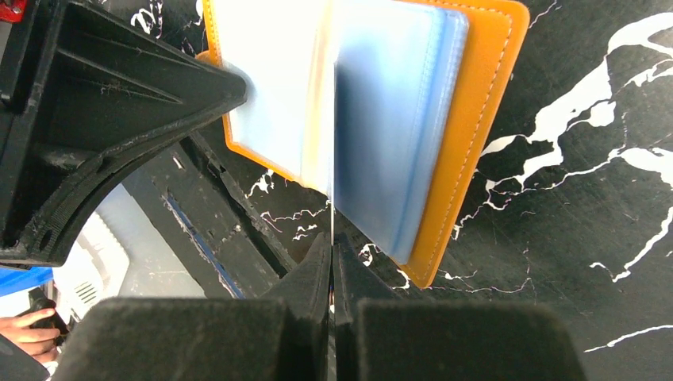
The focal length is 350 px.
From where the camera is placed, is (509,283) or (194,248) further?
(194,248)

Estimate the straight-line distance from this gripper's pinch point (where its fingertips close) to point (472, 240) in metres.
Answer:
0.06

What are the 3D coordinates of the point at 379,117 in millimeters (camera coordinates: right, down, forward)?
(13, -24, 107)

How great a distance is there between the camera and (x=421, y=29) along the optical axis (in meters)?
0.09

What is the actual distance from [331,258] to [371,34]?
0.07m

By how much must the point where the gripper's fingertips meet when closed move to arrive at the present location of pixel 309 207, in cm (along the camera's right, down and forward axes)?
(-1.5, -1.1, 6.0)

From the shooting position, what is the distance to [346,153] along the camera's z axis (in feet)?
0.41

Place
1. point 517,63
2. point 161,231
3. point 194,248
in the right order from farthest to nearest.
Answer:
point 161,231
point 194,248
point 517,63

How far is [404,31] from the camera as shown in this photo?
0.09 meters

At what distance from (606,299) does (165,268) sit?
15.00 inches

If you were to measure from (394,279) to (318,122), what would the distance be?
0.10 m

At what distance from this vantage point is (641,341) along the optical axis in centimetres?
13.3

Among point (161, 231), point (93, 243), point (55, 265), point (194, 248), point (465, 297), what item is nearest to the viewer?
point (55, 265)

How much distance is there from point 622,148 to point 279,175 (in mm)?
164

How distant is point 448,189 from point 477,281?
0.09m

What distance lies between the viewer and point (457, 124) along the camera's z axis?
9.2 cm

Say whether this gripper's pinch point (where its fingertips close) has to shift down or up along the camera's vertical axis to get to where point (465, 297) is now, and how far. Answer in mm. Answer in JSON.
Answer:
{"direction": "down", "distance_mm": 32}

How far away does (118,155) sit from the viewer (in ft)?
0.44

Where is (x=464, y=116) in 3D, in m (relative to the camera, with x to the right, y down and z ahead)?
(0.033, -0.020, 0.090)

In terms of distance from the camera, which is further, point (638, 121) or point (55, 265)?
point (55, 265)

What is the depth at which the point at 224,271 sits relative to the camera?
303 millimetres

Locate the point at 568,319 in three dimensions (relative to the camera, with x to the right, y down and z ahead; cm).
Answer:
(9.9, 5.4, 14.6)

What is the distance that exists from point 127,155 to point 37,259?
4.8 cm

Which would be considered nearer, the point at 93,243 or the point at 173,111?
the point at 173,111

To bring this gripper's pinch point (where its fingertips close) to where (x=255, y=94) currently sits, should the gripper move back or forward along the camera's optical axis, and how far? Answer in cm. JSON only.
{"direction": "forward", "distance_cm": 3.7}

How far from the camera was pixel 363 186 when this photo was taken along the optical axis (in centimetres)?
12.2

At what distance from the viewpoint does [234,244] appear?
0.28 metres
